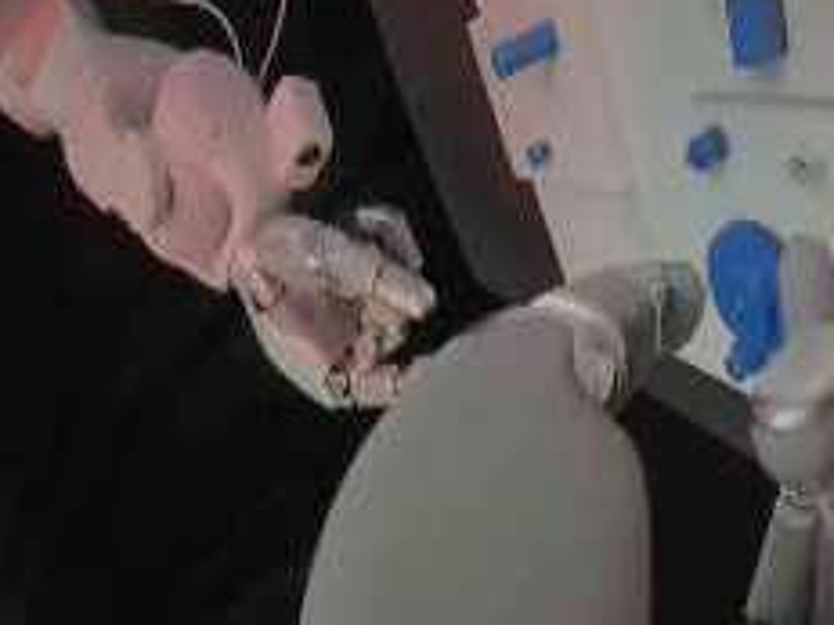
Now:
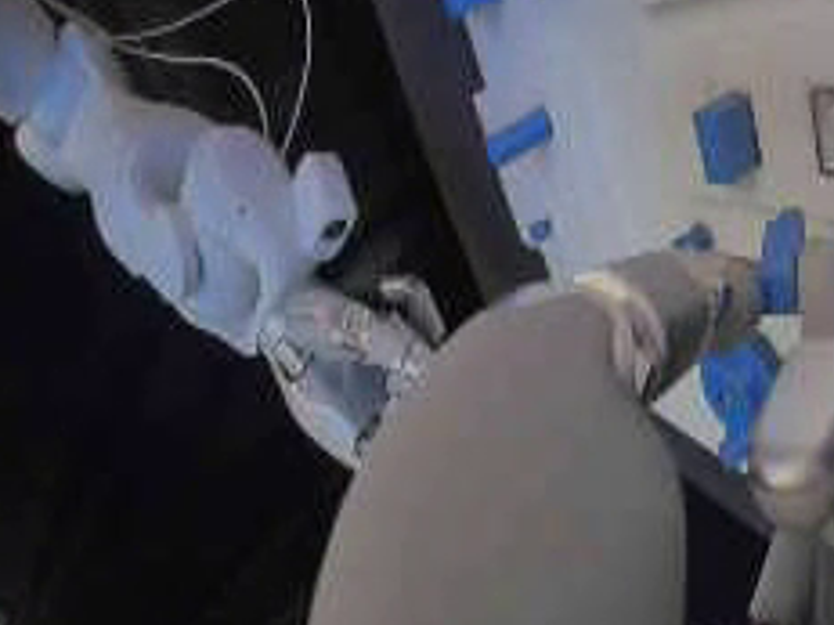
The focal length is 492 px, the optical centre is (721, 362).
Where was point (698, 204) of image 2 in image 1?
[716, 101]
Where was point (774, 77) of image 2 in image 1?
out of view
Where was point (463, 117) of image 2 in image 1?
[457, 46]
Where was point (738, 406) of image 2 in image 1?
[751, 310]
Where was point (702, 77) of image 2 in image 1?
out of view
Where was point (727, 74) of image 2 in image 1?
out of view
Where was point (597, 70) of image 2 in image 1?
out of view
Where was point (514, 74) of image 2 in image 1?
out of view
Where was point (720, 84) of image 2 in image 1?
out of view
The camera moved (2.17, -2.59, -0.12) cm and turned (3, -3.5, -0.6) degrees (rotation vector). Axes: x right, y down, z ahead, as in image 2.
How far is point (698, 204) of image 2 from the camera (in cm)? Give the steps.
Same point in image 1: (716, 101)
Lens distortion: too large to triangulate
Estimated depth ≈ 21.2 cm
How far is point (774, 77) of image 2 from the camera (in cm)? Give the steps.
Same point in image 1: out of view, so can't triangulate
Estimated depth ≈ 15.0 cm
